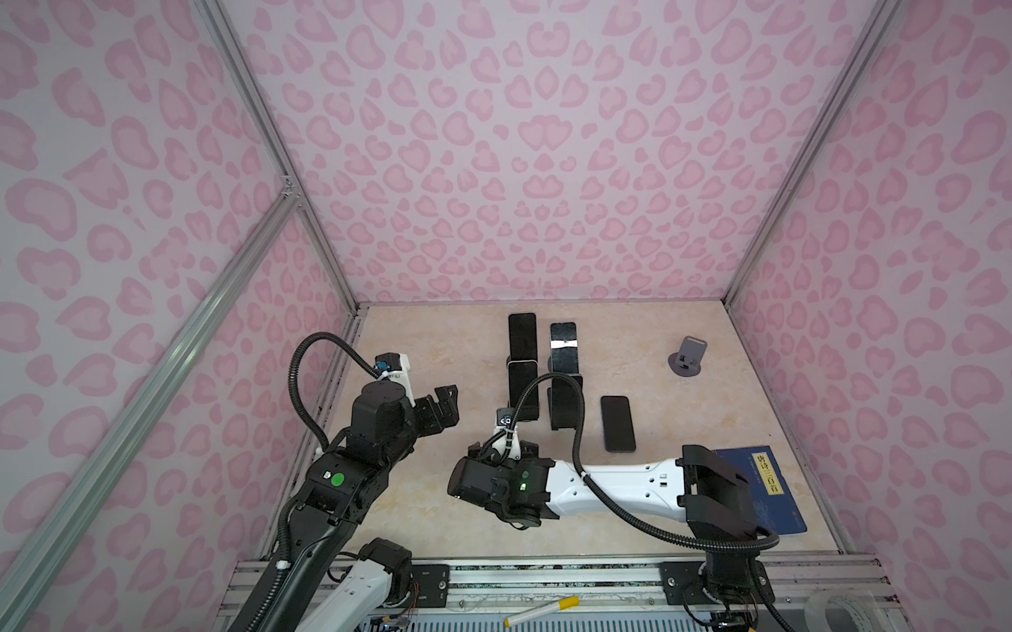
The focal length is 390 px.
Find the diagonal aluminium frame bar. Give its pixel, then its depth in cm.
(285, 201), 89.2 cm
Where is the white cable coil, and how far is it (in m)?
(864, 605), 0.690 m
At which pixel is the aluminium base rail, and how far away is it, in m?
(515, 586), 0.760 m
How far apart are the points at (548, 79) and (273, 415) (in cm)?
94.4
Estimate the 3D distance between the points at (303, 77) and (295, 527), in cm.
83.0
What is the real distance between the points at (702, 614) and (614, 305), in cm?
79.6
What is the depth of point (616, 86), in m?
0.821
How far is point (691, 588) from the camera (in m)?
0.739
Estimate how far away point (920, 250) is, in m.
0.692
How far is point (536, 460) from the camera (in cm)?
57.2
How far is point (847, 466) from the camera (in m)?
0.851
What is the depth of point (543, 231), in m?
1.077
